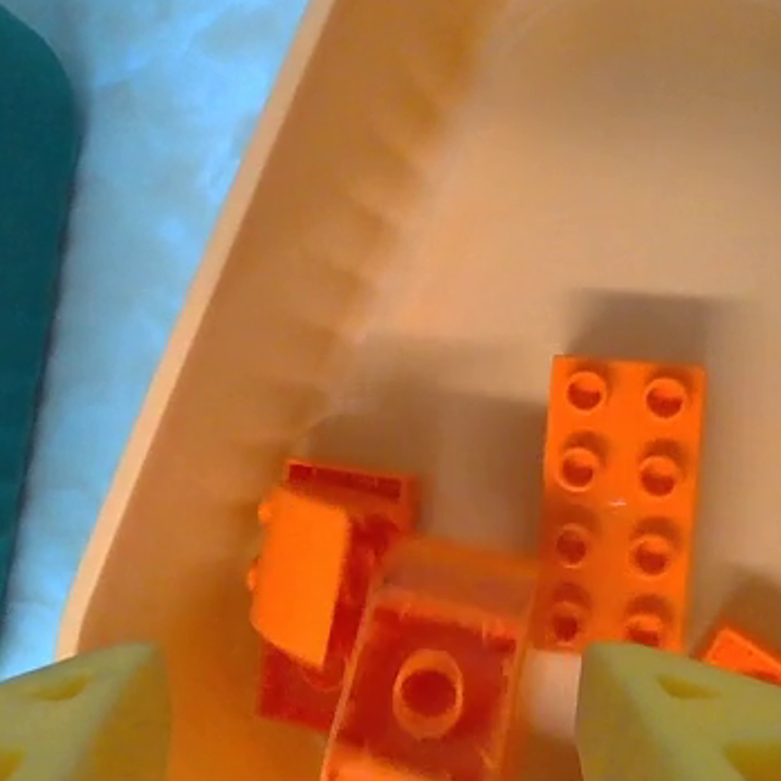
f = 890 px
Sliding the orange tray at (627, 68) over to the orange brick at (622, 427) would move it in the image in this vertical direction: down.
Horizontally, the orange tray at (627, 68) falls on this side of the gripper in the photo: right
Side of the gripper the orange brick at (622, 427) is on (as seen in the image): right
